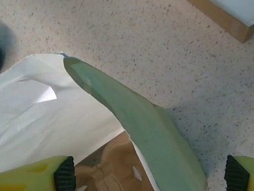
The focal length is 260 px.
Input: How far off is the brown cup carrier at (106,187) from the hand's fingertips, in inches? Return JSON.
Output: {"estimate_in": 10.5}
